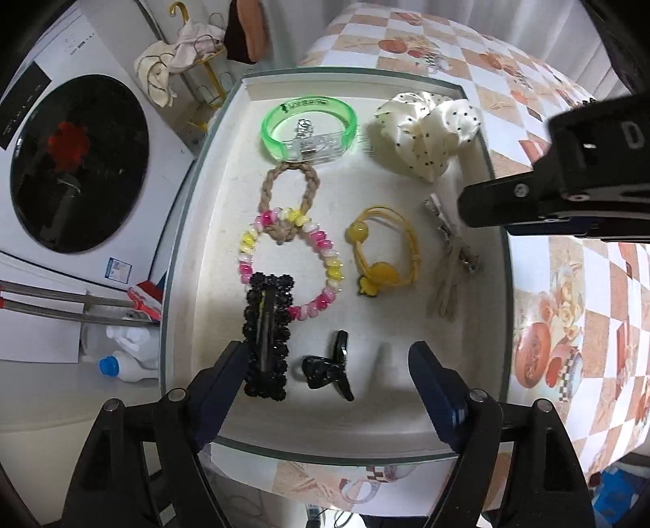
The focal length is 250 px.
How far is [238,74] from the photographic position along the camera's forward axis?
716mm

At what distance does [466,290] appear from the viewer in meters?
0.15

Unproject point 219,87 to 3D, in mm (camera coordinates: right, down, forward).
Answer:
(-386, -677, 644)

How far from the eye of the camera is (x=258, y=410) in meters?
0.15

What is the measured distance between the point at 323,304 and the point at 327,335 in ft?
0.07

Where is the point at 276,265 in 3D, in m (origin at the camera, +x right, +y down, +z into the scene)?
(-0.034, -0.008, 0.163)

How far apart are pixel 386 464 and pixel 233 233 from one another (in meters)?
0.18

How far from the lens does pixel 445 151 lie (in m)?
0.14

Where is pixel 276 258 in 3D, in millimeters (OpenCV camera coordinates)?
(-34, -12, 165)

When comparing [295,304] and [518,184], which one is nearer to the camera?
[518,184]

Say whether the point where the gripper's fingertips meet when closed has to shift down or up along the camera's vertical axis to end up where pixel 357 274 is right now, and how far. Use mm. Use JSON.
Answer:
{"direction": "up", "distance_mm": 36}

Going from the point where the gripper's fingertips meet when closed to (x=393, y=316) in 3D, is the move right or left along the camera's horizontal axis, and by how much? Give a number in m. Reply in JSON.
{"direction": "right", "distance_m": 0.042}

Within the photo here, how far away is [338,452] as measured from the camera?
0.12 m

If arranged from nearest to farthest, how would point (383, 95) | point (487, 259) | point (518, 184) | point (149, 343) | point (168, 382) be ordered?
point (518, 184) < point (168, 382) < point (487, 259) < point (383, 95) < point (149, 343)

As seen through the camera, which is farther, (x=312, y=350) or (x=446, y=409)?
(x=312, y=350)

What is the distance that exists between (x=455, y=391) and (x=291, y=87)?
266mm

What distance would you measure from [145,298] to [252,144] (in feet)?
2.10

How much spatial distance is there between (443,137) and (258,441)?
0.724 ft

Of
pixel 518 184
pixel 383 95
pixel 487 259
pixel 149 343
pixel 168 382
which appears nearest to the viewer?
pixel 518 184

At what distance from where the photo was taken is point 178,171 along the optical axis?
787 mm

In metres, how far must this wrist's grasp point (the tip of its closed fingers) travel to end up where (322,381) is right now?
0.03

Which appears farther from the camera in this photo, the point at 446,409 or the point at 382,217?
the point at 382,217

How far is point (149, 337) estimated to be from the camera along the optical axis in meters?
0.58

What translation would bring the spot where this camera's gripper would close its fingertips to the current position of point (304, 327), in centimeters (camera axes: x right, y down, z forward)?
(-1.4, -0.3, 2.5)

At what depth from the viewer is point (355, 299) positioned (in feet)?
0.52

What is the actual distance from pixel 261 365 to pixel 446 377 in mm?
109

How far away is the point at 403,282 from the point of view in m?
0.15
